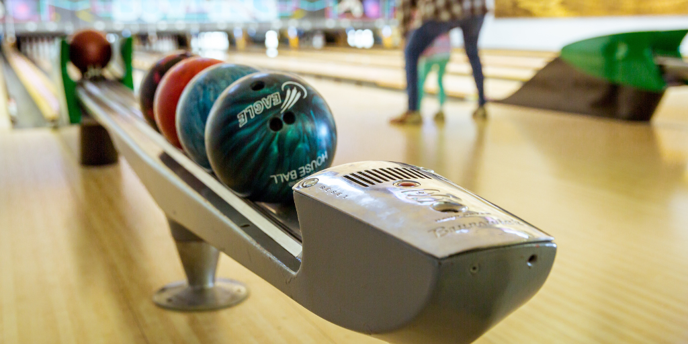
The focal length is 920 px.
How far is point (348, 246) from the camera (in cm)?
134.1
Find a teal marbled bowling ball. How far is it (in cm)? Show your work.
Location: (269, 136)
Endpoints: (217, 174), (321, 97)
Size in pixels = √((321 - 217)² + (174 - 97)²) = 129 px
True size ≈ 24.1 cm
Distance from the camera = focal length · true size / size in pixels = 920 · 24.1 / 129 = 171.9 cm
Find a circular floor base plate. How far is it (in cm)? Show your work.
Location: (201, 295)
Endpoints: (152, 299), (248, 292)
Size in pixels = √((248 - 152)² + (299 - 292)²) = 96 px
True size ≈ 19.9 cm
Distance from the camera = focal length · true size / size in pixels = 920 · 19.9 / 96 = 190.7 cm
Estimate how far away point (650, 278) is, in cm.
198.9
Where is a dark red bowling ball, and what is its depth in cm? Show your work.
Location: (175, 93)
Endpoints: (160, 132), (192, 57)
Size in pixels = √((192 - 160)² + (132 - 57)²) = 82 px
True size ≈ 18.5 cm
Distance from the camera = focal length · true size / size in pixels = 920 · 18.5 / 82 = 207.6 cm
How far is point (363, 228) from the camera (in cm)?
131.5
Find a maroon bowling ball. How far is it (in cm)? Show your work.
Location: (154, 82)
Endpoints: (143, 115), (173, 52)
Size in pixels = √((173 - 143)² + (115 - 52)²) = 70 px
True size ≈ 17.7 cm
Distance from the camera = focal length · true size / size in pixels = 920 · 17.7 / 70 = 232.6 cm
